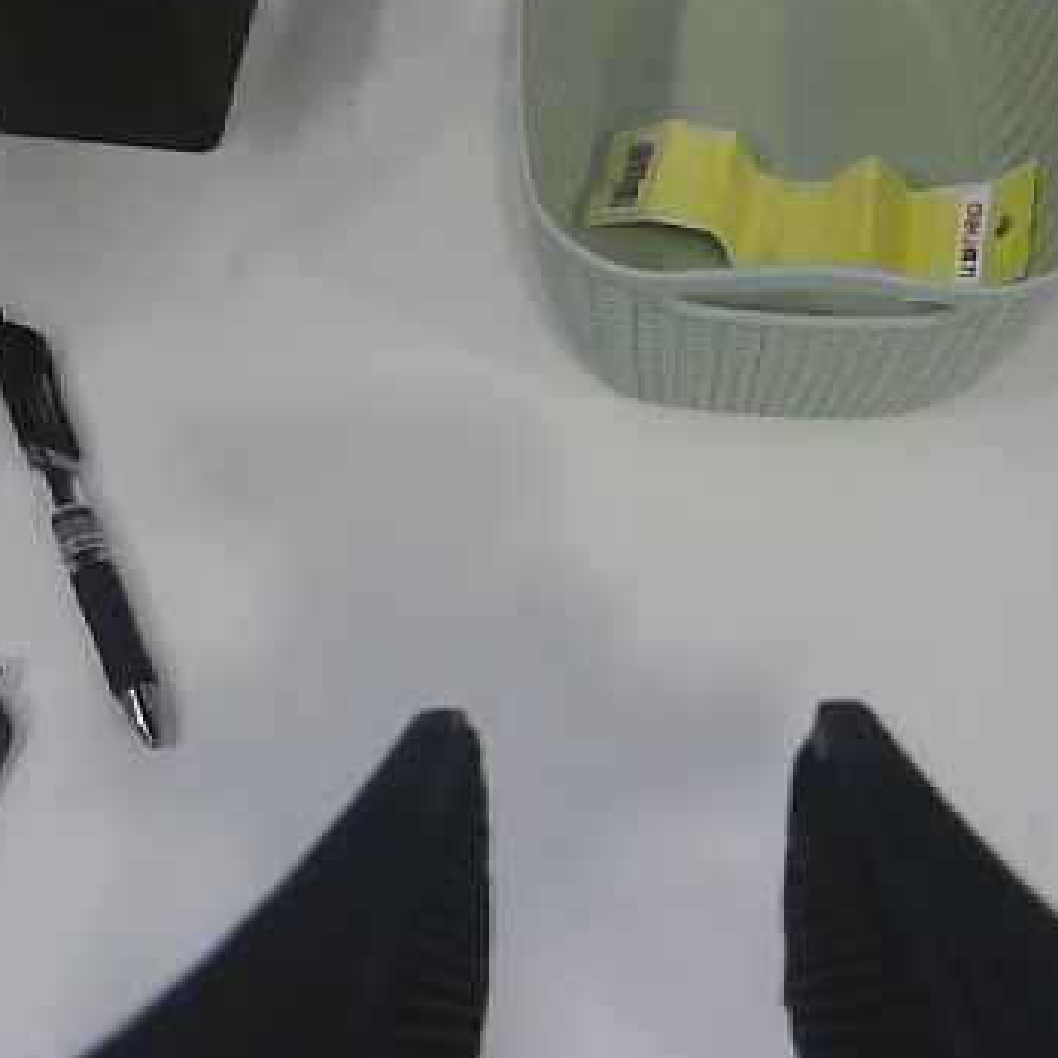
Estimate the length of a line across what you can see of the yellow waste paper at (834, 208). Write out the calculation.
Real size ≈ 13.0 cm
Edge pixels: (604, 179), (1029, 234)
Apparent size = √((1029 - 604)² + (234 - 179)²) = 429 px
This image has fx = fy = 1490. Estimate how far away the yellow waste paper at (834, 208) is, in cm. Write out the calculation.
Depth = focal length × real size / apparent size = 1490 × 13.0 / 429 = 45.2 cm
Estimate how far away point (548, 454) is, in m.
0.435
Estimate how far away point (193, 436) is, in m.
0.436
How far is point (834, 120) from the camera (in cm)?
49.3
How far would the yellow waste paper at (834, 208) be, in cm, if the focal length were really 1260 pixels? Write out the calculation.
Depth = focal length × real size / apparent size = 1260 × 13.0 / 429 = 38.2 cm
